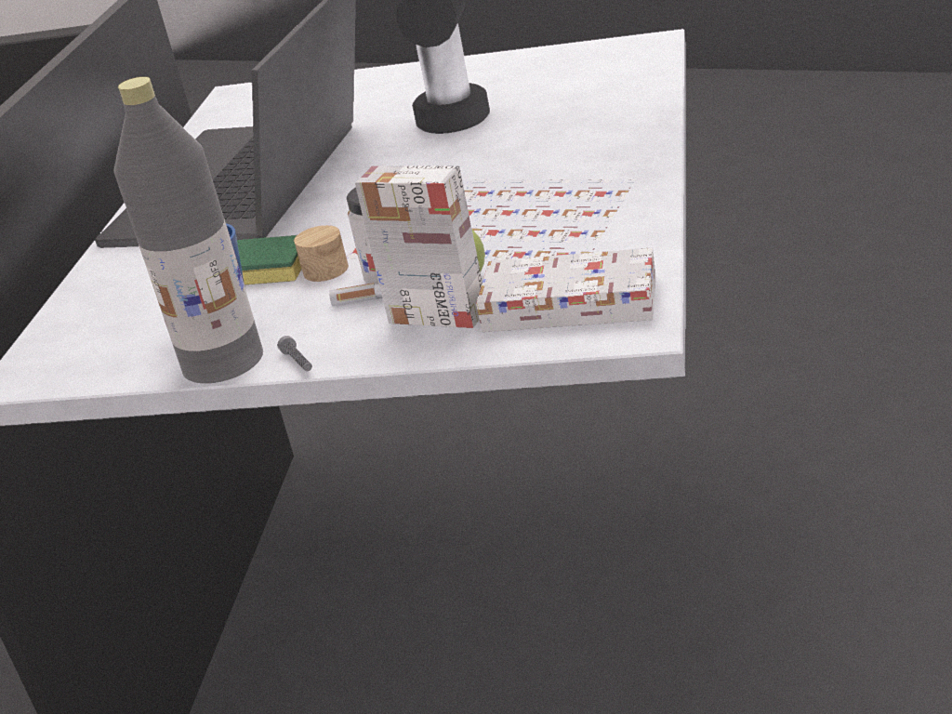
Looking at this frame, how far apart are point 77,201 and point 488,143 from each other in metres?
0.57

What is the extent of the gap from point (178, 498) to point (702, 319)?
1.20 meters

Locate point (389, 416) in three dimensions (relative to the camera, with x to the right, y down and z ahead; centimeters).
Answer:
(-17.3, 11.9, 267.8)

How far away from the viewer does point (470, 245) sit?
1.37 m

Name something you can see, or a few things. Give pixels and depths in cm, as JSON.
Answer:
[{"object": "bolt", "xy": [291, 350], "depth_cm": 139.3}, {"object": "bottle", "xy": [184, 241], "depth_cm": 130.7}]

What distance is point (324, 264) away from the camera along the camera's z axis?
5.031 feet

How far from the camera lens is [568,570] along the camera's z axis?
219.7 cm

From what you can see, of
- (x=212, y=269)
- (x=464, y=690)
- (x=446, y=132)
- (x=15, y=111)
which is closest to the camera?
(x=212, y=269)

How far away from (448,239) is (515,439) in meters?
1.23

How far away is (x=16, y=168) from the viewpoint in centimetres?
169.3

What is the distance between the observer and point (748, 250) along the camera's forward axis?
299.9cm

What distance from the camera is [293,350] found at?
4.563 feet

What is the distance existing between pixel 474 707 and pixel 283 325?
77.6 cm

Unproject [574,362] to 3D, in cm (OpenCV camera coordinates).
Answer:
(9.5, 0.5, 130.9)

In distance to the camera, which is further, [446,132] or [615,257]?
[446,132]

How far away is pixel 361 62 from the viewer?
14.992ft

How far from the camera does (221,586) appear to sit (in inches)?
87.67

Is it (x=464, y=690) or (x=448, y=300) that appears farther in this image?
(x=464, y=690)
